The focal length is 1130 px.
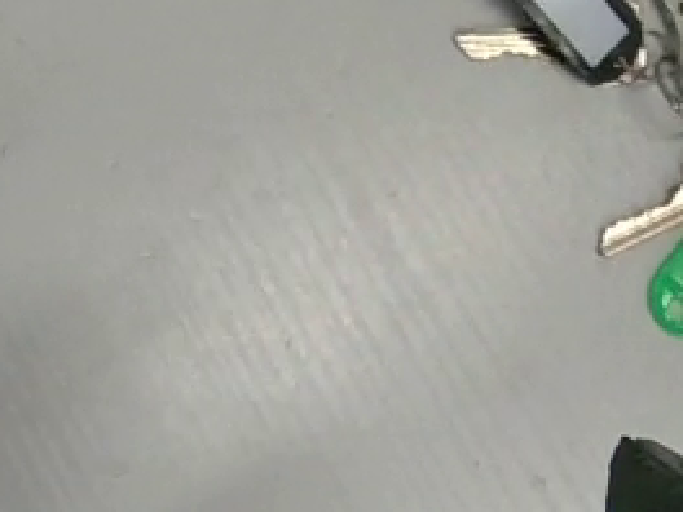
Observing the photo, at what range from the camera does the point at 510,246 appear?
30.0cm

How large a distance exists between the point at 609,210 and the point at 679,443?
6.5 cm

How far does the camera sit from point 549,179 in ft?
1.00

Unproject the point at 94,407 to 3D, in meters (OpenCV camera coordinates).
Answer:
(-0.060, 0.037, 0.270)

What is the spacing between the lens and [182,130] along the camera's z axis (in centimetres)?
28.4

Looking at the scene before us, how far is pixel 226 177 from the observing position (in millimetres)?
285

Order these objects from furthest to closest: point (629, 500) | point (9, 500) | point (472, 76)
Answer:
1. point (472, 76)
2. point (9, 500)
3. point (629, 500)

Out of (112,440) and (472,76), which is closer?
(112,440)

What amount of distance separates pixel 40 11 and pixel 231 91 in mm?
51

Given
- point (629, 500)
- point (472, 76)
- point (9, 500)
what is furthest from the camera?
point (472, 76)

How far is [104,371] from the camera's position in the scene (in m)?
0.27

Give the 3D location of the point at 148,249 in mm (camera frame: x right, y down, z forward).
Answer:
(-48, -1, 278)

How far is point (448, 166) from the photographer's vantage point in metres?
0.30

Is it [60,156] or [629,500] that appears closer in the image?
[629,500]

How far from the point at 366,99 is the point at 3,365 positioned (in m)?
0.11

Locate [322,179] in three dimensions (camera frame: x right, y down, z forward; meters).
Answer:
(-0.005, -0.019, 0.291)

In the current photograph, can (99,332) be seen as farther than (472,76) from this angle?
No

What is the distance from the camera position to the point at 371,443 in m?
0.28

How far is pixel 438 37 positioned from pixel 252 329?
93mm

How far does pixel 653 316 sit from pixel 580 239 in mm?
29

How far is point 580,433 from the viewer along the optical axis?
29.7 centimetres

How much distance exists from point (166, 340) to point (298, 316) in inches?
1.33

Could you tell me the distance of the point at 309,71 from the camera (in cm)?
29.4
